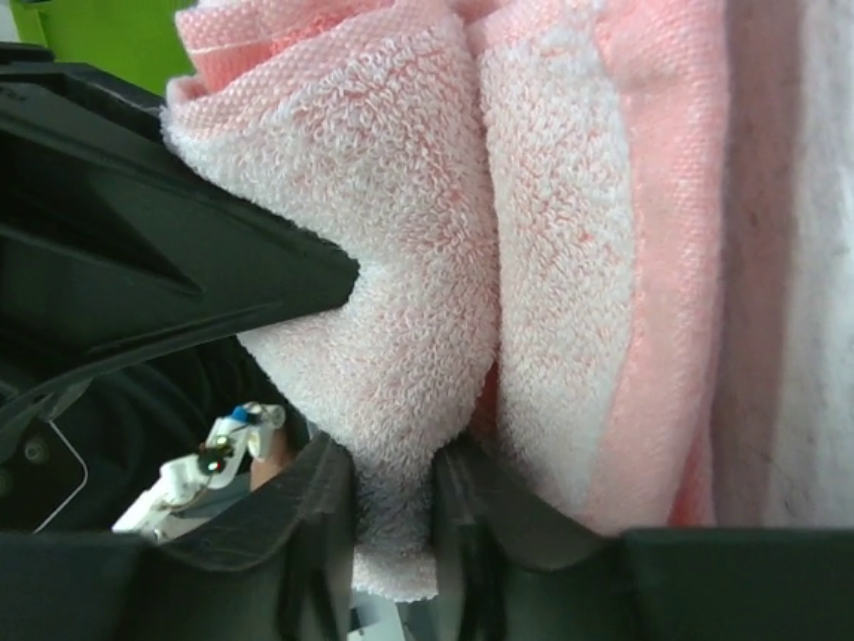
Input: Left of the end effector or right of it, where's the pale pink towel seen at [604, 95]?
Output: right
